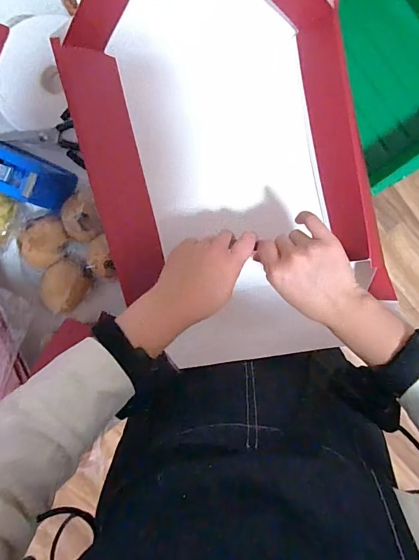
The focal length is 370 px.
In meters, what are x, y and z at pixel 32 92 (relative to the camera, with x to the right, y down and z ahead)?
(-0.236, -0.253, 0.497)

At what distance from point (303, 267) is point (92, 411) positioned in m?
0.217

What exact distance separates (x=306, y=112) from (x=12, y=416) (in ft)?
1.492

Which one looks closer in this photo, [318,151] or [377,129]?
[318,151]

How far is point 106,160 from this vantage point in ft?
1.455

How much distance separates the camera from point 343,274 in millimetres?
340

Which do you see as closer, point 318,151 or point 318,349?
point 318,349

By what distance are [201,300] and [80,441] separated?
0.154 metres

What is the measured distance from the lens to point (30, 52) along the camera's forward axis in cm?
48.6

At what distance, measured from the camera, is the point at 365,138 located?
72.6 centimetres

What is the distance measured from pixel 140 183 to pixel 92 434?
295mm

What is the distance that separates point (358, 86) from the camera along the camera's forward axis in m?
0.722

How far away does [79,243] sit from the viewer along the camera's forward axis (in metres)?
0.499

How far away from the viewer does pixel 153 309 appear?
1.176ft

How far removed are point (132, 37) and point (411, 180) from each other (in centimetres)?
101.1

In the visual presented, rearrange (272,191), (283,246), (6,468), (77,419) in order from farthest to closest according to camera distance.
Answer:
(272,191) → (283,246) → (77,419) → (6,468)

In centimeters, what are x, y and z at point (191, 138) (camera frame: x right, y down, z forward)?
(-2.2, -18.6, 47.6)

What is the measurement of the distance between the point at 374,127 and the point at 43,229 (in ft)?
2.137

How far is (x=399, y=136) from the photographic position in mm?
707

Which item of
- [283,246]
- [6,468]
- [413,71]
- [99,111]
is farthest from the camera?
[413,71]

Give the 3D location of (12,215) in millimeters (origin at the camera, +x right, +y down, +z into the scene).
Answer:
(-256, -86, 500)

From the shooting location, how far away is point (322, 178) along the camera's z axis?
18.65 inches

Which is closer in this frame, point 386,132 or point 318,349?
point 318,349
